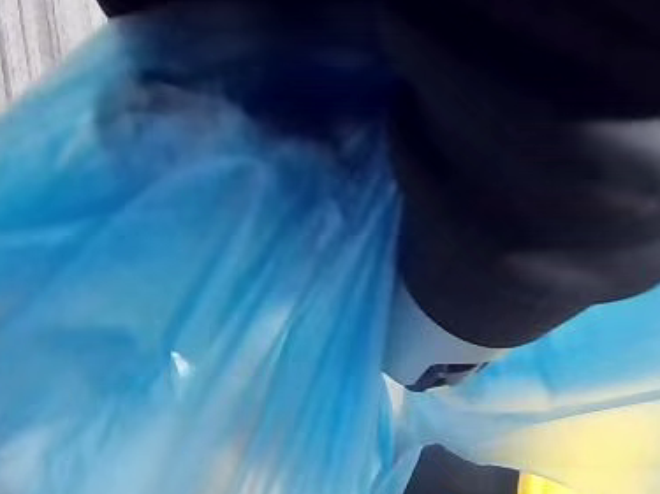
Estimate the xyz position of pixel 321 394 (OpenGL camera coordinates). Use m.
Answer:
(-0.001, -0.027, -0.096)

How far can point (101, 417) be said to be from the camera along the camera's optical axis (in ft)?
0.29

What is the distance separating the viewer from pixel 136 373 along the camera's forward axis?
0.09 m

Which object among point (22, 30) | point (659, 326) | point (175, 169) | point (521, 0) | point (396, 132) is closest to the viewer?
point (521, 0)

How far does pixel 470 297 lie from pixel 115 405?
58 millimetres

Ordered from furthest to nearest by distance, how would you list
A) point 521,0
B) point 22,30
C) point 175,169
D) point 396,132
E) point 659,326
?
point 22,30 → point 659,326 → point 175,169 → point 396,132 → point 521,0

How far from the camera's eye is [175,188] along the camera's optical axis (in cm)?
9.0

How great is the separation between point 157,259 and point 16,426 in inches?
1.23

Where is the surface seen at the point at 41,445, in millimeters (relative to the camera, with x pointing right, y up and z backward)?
(-42, -30, -87)

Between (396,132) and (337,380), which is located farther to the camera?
(337,380)

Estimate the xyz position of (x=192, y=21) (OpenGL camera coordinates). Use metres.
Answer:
(-0.017, 0.029, -0.075)

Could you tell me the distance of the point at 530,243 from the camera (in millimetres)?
61

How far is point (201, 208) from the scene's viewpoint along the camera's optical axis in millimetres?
91

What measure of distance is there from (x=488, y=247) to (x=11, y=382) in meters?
0.07

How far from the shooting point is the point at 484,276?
0.227ft

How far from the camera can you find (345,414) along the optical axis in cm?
9.9

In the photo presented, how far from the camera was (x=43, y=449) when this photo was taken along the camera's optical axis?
3.42 inches

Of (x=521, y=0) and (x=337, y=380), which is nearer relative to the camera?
(x=521, y=0)

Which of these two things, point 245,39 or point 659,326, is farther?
point 659,326

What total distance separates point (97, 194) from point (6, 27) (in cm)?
67.8

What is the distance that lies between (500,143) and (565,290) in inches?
0.99

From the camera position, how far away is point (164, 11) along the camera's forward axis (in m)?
0.07
